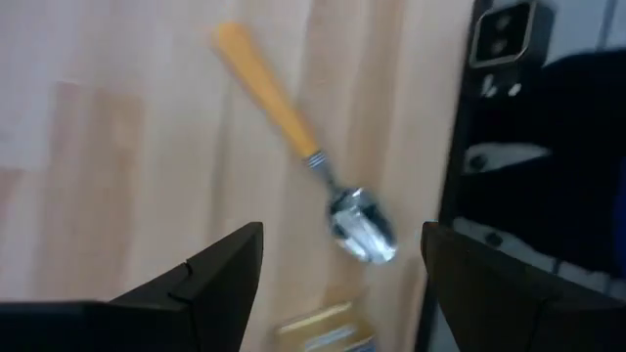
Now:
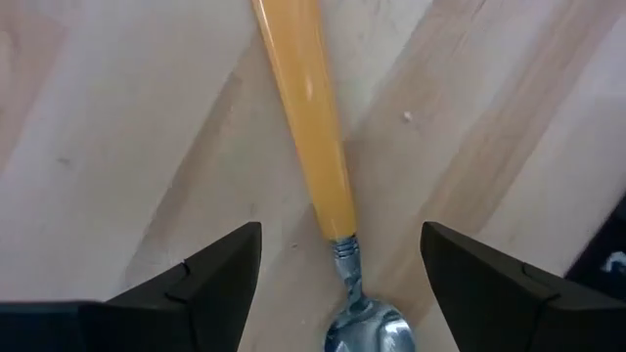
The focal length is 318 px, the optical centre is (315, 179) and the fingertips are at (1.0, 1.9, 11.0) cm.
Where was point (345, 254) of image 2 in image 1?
[318, 164]
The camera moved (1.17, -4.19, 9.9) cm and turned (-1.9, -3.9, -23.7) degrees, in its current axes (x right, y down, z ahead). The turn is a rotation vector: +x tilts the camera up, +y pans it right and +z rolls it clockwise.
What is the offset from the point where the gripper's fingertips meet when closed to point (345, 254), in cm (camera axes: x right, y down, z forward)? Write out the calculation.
In image 1: (318, 164)
Lens distortion: small
With the camera's turn undone = (318, 164) rotated by (1.9, 3.9, 23.7) degrees = (347, 161)
Parallax in y = 161 − 254 = -93 px
Pixels from centre = 161 − 179 = -18 px
Depth = (focal length × move down − pixels from centre × move ahead) ÷ parallax = (318 × (-4.19) − (-18) × 9.9) ÷ (-93) = (-1332.42 − (-178.2)) ÷ (-93) = -1154.22 ÷ (-93) = 12.4 cm
Right of the camera = (x − centre x) × depth ÷ focal length = (345 − 315) × 12.4 ÷ 318 = 1.2 cm
Down from the camera = (y − centre y) × depth ÷ focal length = (254 − 179) × 12.4 ÷ 318 = 2.9 cm
From the fingertips = (right, down, depth) − fingertips = (1.2, 2.9, 12.4) − (1.0, 1.9, 11.0) = (0.2, 1.0, 1.4) cm
Would closing now pinch that exact spot? maybe
